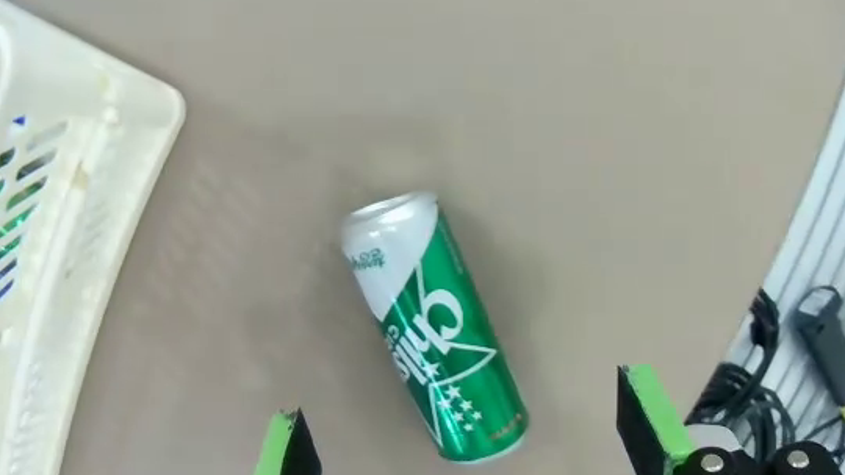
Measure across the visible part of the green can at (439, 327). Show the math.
True span ~ 4.9 cm
Endpoints: (389, 350), (484, 308)
Apparent span = sqrt((484 - 389)**2 + (350 - 308)**2) = 104 px
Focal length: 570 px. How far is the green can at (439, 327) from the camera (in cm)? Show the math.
Distance from the camera = focal length * true span / apparent span = 570 * 4.9 / 104 = 26.9 cm
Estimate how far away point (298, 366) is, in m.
0.300
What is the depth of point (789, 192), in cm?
32.6
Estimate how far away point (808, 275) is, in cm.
47.2
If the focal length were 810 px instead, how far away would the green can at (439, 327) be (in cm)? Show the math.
Distance from the camera = focal length * true span / apparent span = 810 * 4.9 / 104 = 38.2 cm
